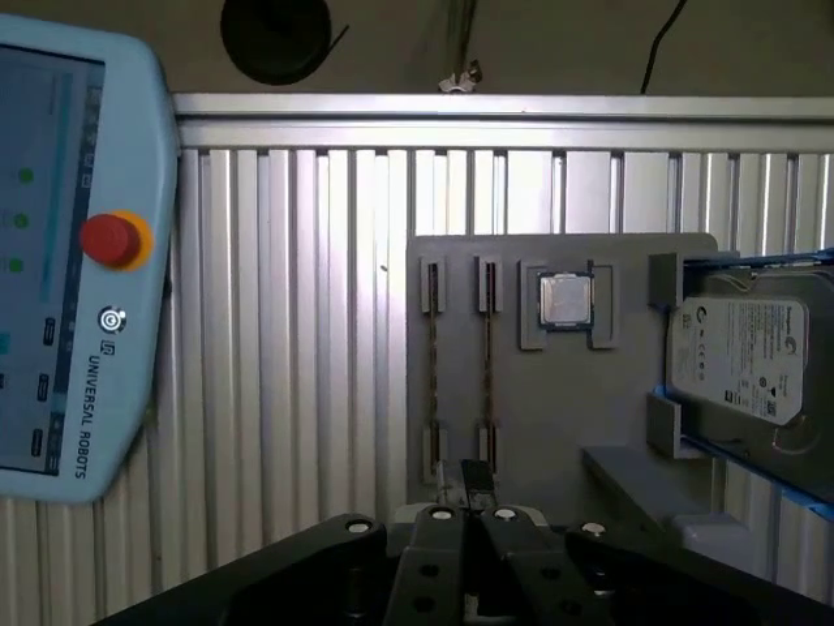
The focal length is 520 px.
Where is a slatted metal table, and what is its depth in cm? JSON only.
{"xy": [300, 327], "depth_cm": 35.0}
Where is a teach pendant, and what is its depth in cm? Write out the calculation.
Location: (65, 260)
Opposite edges: (89, 29), (89, 501)
Size in pixels = 501 - 29 = 472 px
Physical size ≈ 29.0 cm
Distance from the camera = focal length * physical size / size in pixels = 520 * 29.0 / 472 = 31.9 cm
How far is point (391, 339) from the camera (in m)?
0.35
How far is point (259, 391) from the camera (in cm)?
35.2
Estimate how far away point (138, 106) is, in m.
0.31
